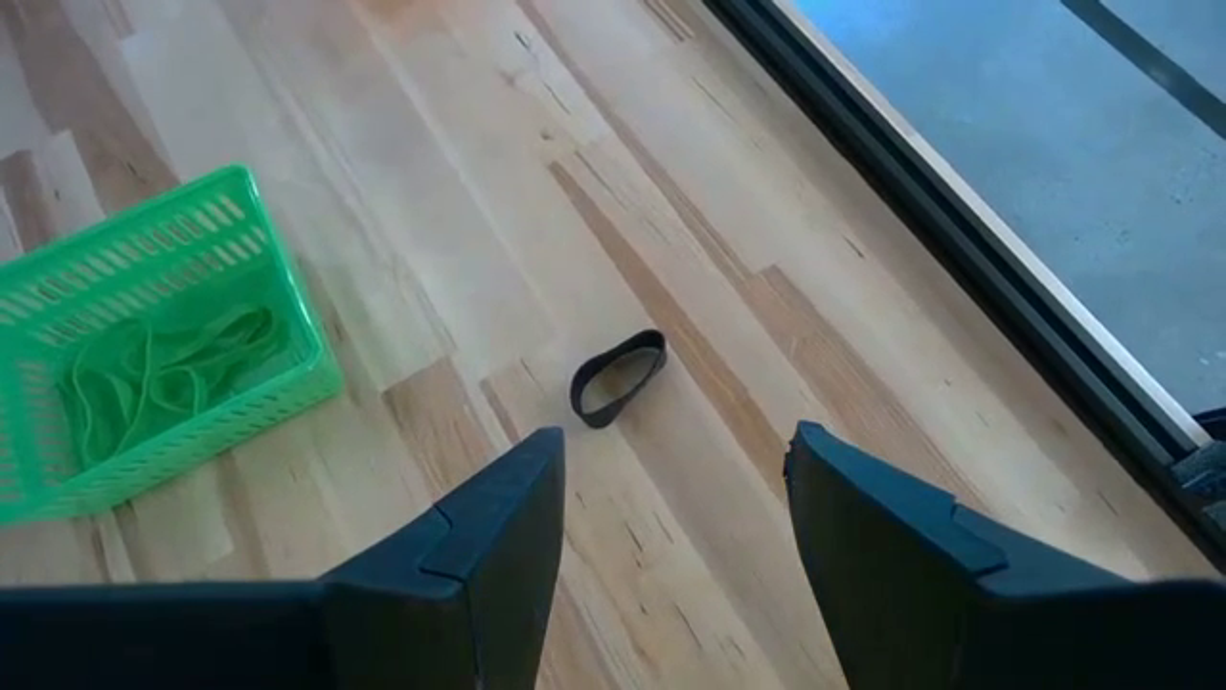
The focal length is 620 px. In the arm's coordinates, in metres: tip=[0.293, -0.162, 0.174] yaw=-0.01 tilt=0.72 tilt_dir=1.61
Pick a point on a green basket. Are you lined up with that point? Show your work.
Green basket: pixel (184, 257)
Where the gripper would land if lowered vertically: (666, 531)
Error right in the image ≈ -0.234 m
Error up in the image ≈ 0.127 m
Image right, in the arm's axes = (cos(yaw), sin(yaw)) = (cos(-0.01), sin(-0.01)) = (1.000, -0.010)
Image up, in the arm's axes = (-sin(yaw), cos(yaw)) = (0.010, 1.000)
Move = error right × image right + error up × image up = -0.234 × (1.000, -0.010) + 0.127 × (0.010, 1.000) = (-0.233, 0.129) m
Goal = tip + move = (0.293, -0.162) + (-0.233, 0.129) = (0.060, -0.033) m
Length of the move = √((-0.233)² + 0.129²) = 0.266 m
Lined up (within 0.02 m)? 0.266 ≥ 0.02, so no
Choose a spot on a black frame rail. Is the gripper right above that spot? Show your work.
Black frame rail: pixel (1146, 441)
Where the gripper would land if lowered vertically: (666, 531)
Error right in the image ≈ 0.213 m
Error up in the image ≈ 0.036 m
Image right, in the arm's axes = (cos(yaw), sin(yaw)) = (cos(-0.01), sin(-0.01)) = (1.000, -0.010)
Image up, in the arm's axes = (-sin(yaw), cos(yaw)) = (0.010, 1.000)
Move = error right × image right + error up × image up = 0.213 × (1.000, -0.010) + 0.036 × (0.010, 1.000) = (0.213, 0.034) m
Goal = tip + move = (0.293, -0.162) + (0.213, 0.034) = (0.506, -0.128) m
Length of the move = √(0.213² + 0.034²) = 0.216 m
Lined up (within 0.02 m)? 0.216 ≥ 0.02, so no
